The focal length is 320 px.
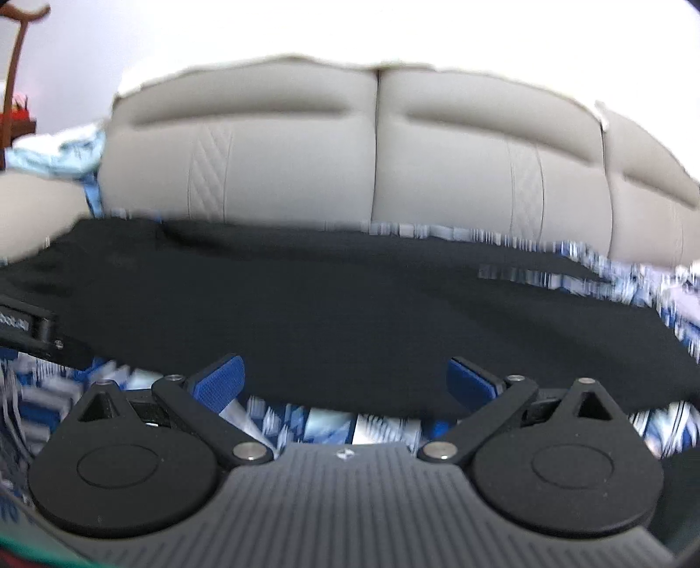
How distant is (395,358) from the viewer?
0.724 feet

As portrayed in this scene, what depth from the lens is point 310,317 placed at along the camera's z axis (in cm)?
25.4

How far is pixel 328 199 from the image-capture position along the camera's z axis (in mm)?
616

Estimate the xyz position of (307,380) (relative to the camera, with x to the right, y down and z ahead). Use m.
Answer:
(-0.025, 0.064, 0.199)

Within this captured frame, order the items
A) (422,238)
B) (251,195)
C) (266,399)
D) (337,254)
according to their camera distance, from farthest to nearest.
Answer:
(251,195), (422,238), (337,254), (266,399)

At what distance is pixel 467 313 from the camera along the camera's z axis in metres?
0.26

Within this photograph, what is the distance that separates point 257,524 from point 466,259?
0.41 metres

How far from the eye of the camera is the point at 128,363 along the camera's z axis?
18.8cm

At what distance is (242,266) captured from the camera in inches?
11.99

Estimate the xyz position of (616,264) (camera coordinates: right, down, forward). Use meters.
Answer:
(0.712, -0.037, 0.644)

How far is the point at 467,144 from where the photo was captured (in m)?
0.61

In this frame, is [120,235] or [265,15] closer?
[120,235]

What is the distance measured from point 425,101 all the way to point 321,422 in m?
0.67

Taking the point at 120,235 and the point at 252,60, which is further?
the point at 252,60

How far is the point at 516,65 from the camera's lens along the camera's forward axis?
0.61 metres

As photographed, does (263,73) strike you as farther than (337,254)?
Yes

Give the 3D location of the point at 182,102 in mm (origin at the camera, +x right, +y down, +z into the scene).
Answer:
(-374, -401, 596)

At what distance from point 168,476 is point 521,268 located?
17.67 inches

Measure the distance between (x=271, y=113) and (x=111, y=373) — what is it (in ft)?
1.98

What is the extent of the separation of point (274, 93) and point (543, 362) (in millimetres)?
673

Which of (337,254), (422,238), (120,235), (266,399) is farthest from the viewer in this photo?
(422,238)

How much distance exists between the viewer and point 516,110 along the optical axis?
0.60 metres

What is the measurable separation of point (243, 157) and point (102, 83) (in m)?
0.87
